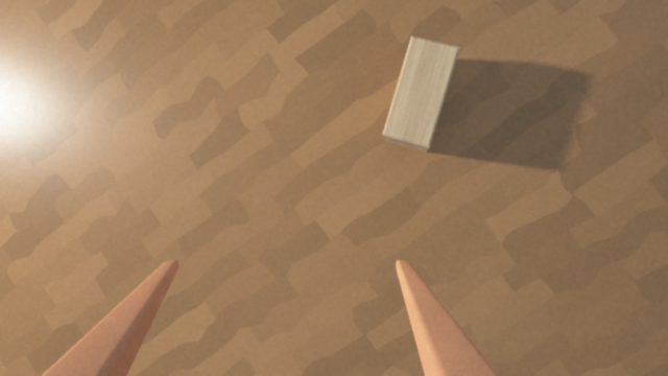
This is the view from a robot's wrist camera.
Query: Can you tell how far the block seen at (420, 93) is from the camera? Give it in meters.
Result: Maybe 0.250 meters.
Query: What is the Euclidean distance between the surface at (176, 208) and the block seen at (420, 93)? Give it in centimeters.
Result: 20.6 centimeters
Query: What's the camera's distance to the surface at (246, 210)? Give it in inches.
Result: The surface at (246, 210) sits about 12.5 inches away.
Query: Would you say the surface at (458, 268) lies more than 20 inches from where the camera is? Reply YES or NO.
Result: NO
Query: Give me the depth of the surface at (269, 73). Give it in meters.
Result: Around 0.311 meters.
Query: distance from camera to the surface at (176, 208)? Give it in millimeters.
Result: Its depth is about 326 millimeters.
